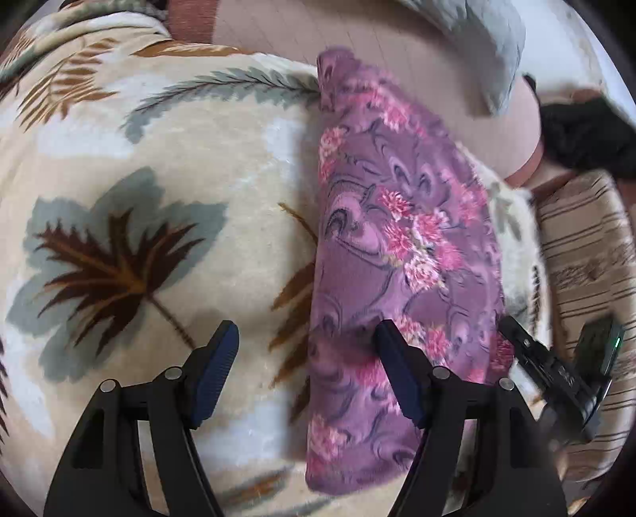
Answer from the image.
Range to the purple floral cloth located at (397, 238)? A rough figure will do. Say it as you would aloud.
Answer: Thirteen centimetres.
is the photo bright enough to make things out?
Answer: yes, it's well lit, with bright light falling across parts of the scene.
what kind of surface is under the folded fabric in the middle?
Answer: a cream blanket with a leaf print
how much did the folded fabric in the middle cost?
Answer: i can't tell its price from a photo.
